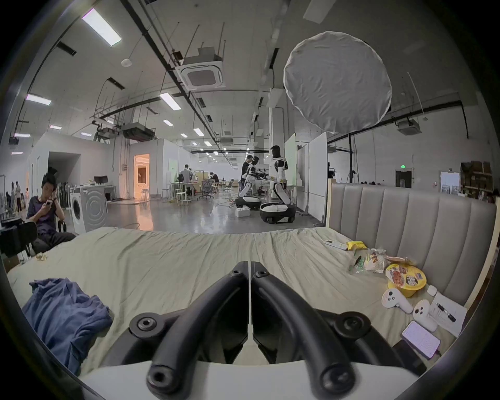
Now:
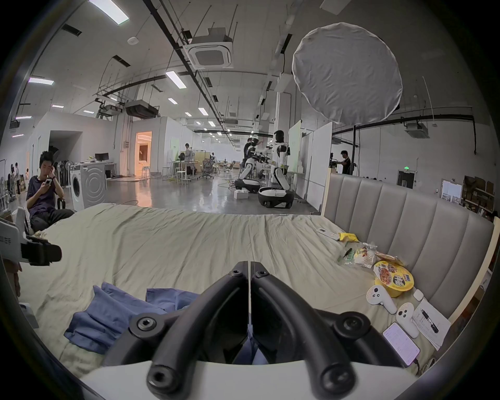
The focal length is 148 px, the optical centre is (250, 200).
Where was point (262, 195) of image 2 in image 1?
[263, 212]
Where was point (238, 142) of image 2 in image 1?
[234, 160]
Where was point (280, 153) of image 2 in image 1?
[277, 168]
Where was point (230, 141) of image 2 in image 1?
[227, 160]
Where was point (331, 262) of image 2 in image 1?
[342, 272]
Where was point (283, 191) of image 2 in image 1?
[285, 205]
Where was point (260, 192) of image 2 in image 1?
[261, 209]
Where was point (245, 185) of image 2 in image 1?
[246, 203]
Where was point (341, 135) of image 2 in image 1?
[335, 143]
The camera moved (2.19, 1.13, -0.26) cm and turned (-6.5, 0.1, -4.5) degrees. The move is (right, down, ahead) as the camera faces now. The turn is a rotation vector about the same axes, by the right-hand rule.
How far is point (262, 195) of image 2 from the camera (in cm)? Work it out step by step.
In image 1: (263, 212)
Lens distortion: small
With the camera's turn undone = (263, 212) rotated by (6.5, -0.1, 4.5) degrees = (262, 196)
Shift in y = 196 - 195 = 1 px, too small to triangulate
Estimated depth: about 290.9 cm
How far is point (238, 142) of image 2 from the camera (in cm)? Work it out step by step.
In image 1: (234, 160)
Lens distortion: small
With the camera's turn undone = (234, 160) rotated by (6.5, -0.1, 4.5) degrees = (237, 140)
Shift in y = 140 - 142 = -2 px, too small to triangulate
Estimated depth: about 695.6 cm
